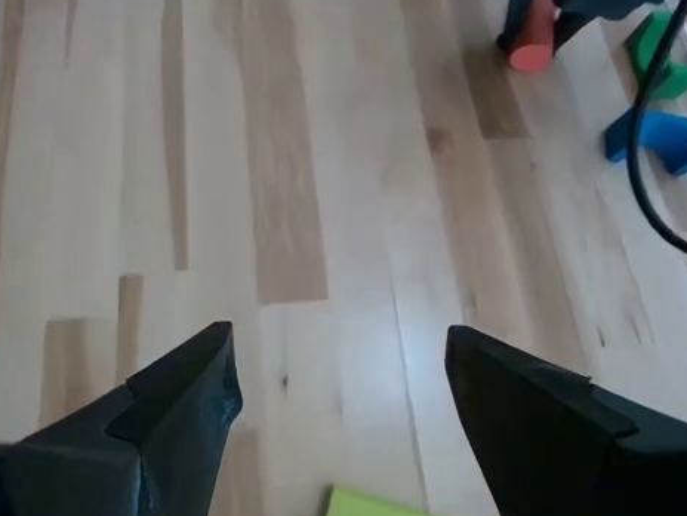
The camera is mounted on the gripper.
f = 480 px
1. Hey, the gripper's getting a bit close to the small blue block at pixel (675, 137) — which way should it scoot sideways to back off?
Left.
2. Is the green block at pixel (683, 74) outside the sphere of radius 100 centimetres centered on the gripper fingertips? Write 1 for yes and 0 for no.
0
